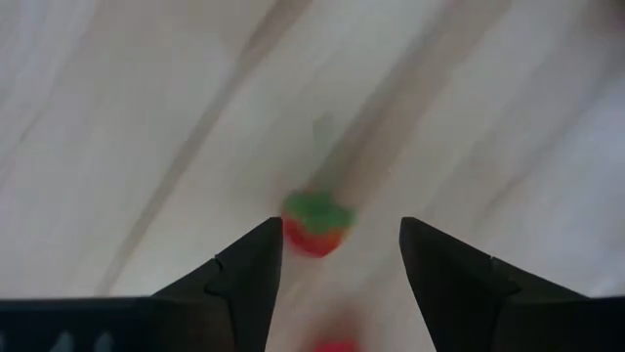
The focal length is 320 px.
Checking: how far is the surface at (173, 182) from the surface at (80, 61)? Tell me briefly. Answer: Best guess: 5.3 cm.
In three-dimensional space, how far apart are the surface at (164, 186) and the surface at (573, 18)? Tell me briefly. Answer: About 16.8 cm.
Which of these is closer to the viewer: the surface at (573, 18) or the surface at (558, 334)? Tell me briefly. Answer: Going with the surface at (558, 334).
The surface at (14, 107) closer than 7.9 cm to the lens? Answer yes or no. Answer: No
